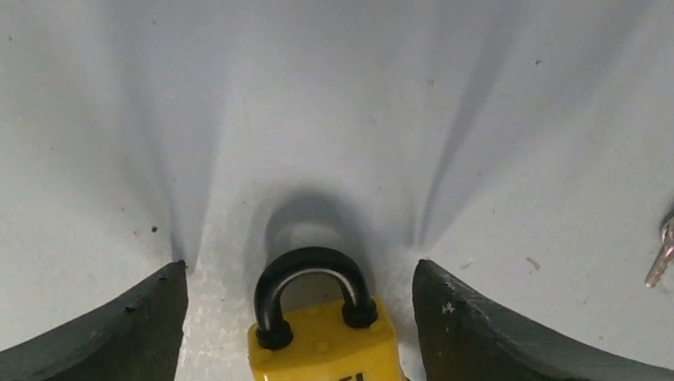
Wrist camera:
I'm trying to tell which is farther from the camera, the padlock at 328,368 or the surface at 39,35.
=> padlock at 328,368
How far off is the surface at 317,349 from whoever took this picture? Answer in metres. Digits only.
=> 0.142
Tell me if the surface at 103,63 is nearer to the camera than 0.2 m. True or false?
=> True
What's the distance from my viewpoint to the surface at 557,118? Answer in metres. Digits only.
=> 0.138
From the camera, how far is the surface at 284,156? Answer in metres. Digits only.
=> 0.133
